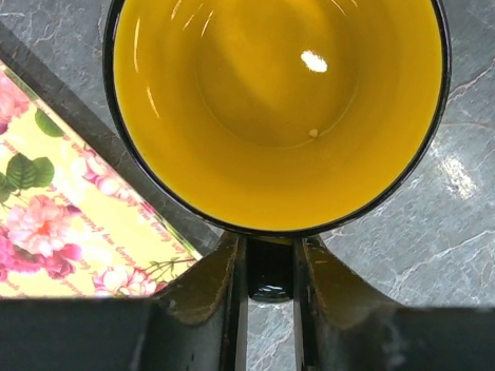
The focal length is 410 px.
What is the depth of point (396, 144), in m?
0.120
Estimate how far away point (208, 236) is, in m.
0.209
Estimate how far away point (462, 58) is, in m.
0.185
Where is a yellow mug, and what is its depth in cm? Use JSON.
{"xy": [278, 51], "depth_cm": 16.8}
